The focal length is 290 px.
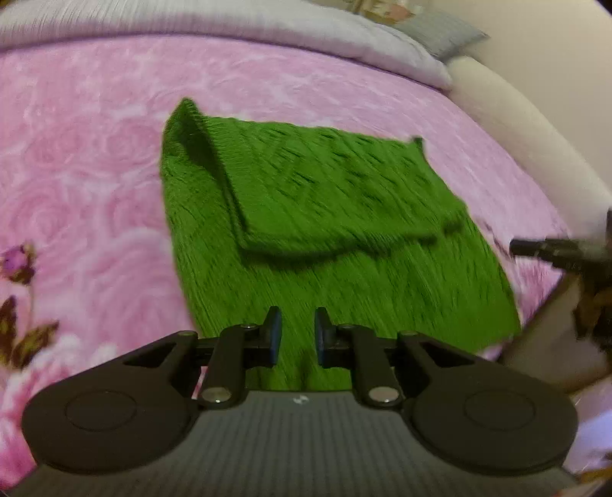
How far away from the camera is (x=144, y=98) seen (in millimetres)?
346

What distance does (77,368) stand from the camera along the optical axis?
12.4 cm

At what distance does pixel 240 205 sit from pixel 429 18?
1.53 metres

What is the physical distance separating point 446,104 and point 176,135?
3.712ft

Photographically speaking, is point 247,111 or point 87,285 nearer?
point 87,285

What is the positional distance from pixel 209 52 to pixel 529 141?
118.8cm

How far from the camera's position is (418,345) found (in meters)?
0.08

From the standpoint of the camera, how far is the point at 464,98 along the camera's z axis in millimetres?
1032

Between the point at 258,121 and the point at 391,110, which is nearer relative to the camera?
the point at 258,121

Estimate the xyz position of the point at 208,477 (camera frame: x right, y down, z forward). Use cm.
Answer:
(-1.6, 4.0, 3.5)

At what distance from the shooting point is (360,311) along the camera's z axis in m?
0.21

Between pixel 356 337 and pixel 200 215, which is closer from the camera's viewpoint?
pixel 356 337

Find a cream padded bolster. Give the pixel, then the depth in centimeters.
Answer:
(516,126), 86.9 centimeters

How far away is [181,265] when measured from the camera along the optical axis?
191 millimetres

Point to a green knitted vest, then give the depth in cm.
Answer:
(325, 191), 28.5 cm

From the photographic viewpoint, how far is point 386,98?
69.4cm

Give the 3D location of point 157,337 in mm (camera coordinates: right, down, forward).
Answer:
(-93, 60, 161)

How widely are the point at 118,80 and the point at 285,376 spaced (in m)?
0.52

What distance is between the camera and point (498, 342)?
263 millimetres

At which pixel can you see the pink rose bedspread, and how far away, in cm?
(76, 152), 23.8 cm
